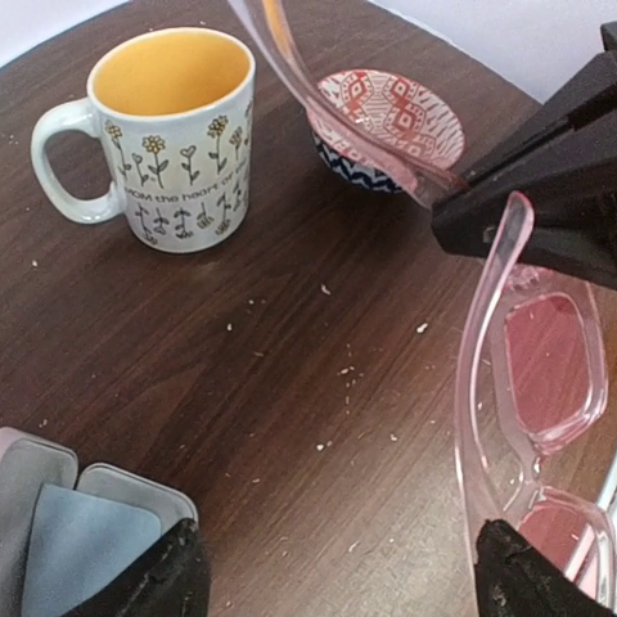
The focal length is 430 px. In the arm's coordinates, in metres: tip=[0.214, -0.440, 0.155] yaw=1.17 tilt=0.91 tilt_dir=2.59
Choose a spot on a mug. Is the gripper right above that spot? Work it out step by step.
Mug: at (166, 106)
Where the gripper would land: (293, 532)
Gap right in the image ≈ -0.099 m
Gap up in the image ≈ 0.229 m
Image right, in the arm's axes = (cos(yaw), sin(yaw)) = (cos(1.17), sin(1.17)) = (0.390, 0.921)
Image up, in the arm's axes = (-sin(yaw), cos(yaw)) = (-0.921, 0.390)
Move = gap right · image right + gap up · image up = -0.099 · (0.390, 0.921) + 0.229 · (-0.921, 0.390) = (-0.250, -0.002) m
New position = tip + move = (0.214, -0.440) + (-0.250, -0.002) = (-0.036, -0.442) m
Length of the move = √((-0.250)² + (-0.002)²) = 0.250 m
Lined up (within 0.02 m)? 0.250 ≥ 0.02, so no
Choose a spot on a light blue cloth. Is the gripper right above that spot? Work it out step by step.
Light blue cloth: at (86, 536)
Where the gripper would land: (293, 532)
Gap right in the image ≈ -0.112 m
Gap up in the image ≈ -0.015 m
Image right, in the arm's axes = (cos(yaw), sin(yaw)) = (cos(1.17), sin(1.17)) = (0.390, 0.921)
Image up, in the arm's axes = (-sin(yaw), cos(yaw)) = (-0.921, 0.390)
Move = gap right · image right + gap up · image up = -0.112 · (0.390, 0.921) + (-0.015) · (-0.921, 0.390) = (-0.030, -0.109) m
New position = tip + move = (0.214, -0.440) + (-0.030, -0.109) = (0.184, -0.549) m
Length of the move = √((-0.030)² + (-0.109)²) = 0.113 m
Lined up (within 0.02 m)? 0.113 ≥ 0.02, so no
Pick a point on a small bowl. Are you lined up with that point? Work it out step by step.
Small bowl: at (406, 116)
Where the gripper would land: (293, 532)
Gap right in the image ≈ 0.074 m
Gap up in the image ≈ 0.305 m
Image right, in the arm's axes = (cos(yaw), sin(yaw)) = (cos(1.17), sin(1.17)) = (0.390, 0.921)
Image up, in the arm's axes = (-sin(yaw), cos(yaw)) = (-0.921, 0.390)
Move = gap right · image right + gap up · image up = 0.074 · (0.390, 0.921) + 0.305 · (-0.921, 0.390) = (-0.252, 0.187) m
New position = tip + move = (0.214, -0.440) + (-0.252, 0.187) = (-0.038, -0.253) m
Length of the move = √((-0.252)² + 0.187²) = 0.314 m
Lined up (within 0.02 m)? 0.314 ≥ 0.02, so no
